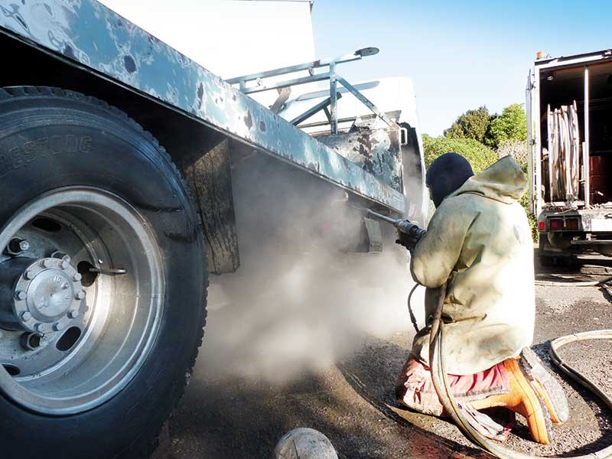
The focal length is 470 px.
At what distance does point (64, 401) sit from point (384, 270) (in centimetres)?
347

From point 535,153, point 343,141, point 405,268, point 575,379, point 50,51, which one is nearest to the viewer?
point 50,51

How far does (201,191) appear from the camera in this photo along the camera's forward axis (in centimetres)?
197

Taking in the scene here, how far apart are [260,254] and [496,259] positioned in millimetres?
1456

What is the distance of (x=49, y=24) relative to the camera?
1.11 metres

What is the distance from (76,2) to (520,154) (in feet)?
60.5

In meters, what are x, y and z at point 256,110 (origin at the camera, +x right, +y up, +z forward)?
(-0.20, 0.48, 1.87)

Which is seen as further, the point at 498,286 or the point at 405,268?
the point at 405,268

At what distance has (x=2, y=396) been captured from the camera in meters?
1.05

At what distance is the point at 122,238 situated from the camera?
146cm

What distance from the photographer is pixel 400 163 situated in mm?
4066

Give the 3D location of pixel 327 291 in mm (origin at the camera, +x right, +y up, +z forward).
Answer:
(184, -539, 4074)

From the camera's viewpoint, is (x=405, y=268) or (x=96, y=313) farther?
(x=405, y=268)

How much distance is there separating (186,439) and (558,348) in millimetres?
2476

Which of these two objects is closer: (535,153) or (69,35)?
(69,35)

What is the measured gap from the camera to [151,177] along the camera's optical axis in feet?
4.79

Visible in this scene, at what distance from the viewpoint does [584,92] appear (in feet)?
20.8

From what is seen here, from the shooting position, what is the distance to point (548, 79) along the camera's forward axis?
625 centimetres

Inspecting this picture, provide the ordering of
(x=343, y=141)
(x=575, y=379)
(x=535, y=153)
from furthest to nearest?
(x=535, y=153), (x=343, y=141), (x=575, y=379)

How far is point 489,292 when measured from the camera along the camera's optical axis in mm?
2102

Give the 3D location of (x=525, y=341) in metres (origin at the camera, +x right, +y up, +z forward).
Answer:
(1.02, -0.52, 2.16)

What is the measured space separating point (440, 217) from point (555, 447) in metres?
1.08

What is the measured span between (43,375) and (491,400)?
71.9 inches
